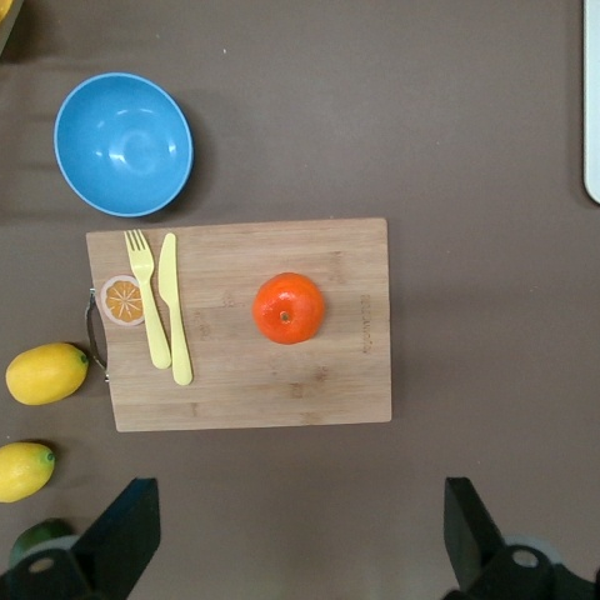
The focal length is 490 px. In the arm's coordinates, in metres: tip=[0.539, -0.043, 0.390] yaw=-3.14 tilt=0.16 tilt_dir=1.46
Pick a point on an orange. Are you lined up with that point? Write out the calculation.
Orange: pixel (289, 303)
Going straight down, the gripper lands at: (330, 277)
Gap right in the image ~ -0.040 m
Gap up in the image ~ -0.014 m
Image right, in the arm's axes = (cos(yaw), sin(yaw)) = (cos(-3.14), sin(-3.14)) = (-1.000, -0.002)
Image up, in the arm's axes = (-sin(yaw), cos(yaw)) = (0.002, -1.000)
Move = gap right * image right + gap up * image up = -0.040 * (-1.000, -0.002) + (-0.014) * (0.002, -1.000) = (0.040, 0.014) m
New position = tip + move = (0.539, -0.043) + (0.040, 0.014) = (0.579, -0.029) m
Length of the move = sqrt(0.040**2 + 0.014**2) = 0.042 m
Lined up (within 0.02 m)? 0.042 >= 0.02, so no
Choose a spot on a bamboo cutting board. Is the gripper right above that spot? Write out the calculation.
Bamboo cutting board: pixel (253, 381)
Going straight down, the gripper lands at: (330, 277)
Gap right in the image ~ -0.092 m
Gap up in the image ~ -0.120 m
Image right, in the arm's axes = (cos(yaw), sin(yaw)) = (cos(-3.14), sin(-3.14)) = (-1.000, -0.002)
Image up, in the arm's axes = (-sin(yaw), cos(yaw)) = (0.002, -1.000)
Move = gap right * image right + gap up * image up = -0.092 * (-1.000, -0.002) + (-0.120) * (0.002, -1.000) = (0.092, 0.120) m
New position = tip + move = (0.539, -0.043) + (0.092, 0.120) = (0.631, 0.077) m
Length of the move = sqrt(0.092**2 + 0.120**2) = 0.151 m
Lined up (within 0.02 m)? 0.151 >= 0.02, so no
